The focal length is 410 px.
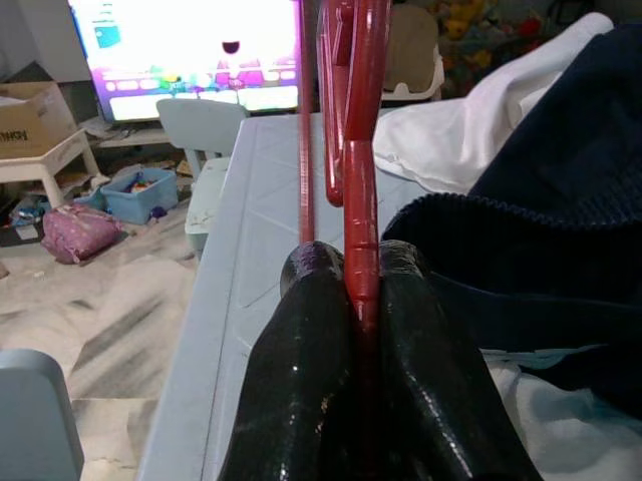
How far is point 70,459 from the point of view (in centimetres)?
39.7

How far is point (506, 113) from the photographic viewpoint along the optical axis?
33.8 centimetres

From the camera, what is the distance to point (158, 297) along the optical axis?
1.404 meters

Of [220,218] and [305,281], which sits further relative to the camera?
[220,218]

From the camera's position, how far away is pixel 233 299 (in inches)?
9.52

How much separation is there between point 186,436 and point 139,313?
1.303 metres

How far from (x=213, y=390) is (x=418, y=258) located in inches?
5.50

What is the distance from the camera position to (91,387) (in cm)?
109.9

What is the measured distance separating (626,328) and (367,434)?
0.116m

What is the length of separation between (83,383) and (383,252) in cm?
128.3

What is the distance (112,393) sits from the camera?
1081 millimetres

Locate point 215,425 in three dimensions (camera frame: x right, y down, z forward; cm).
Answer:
(-4.6, 7.9, 17.2)

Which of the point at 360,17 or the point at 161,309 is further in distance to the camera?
the point at 161,309

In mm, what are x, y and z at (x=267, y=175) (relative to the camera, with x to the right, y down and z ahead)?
(-57, -65, 412)

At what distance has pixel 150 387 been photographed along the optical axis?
1.091 metres

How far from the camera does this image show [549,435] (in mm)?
157

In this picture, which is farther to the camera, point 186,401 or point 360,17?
point 186,401

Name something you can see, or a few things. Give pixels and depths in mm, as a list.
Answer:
- red bar [361, 200]: 79 mm
